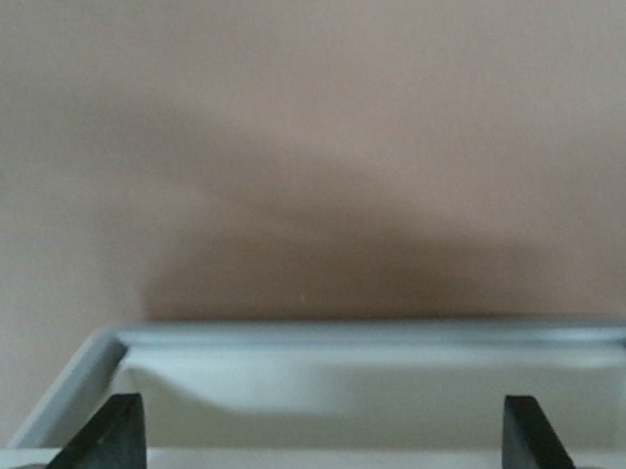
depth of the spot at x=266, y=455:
7.4 inches.
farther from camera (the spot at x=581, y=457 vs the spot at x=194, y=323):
The spot at x=194, y=323.
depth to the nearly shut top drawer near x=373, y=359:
11.7 inches.
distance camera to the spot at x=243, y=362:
12.1 inches.
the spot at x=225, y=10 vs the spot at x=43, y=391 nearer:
The spot at x=225, y=10.
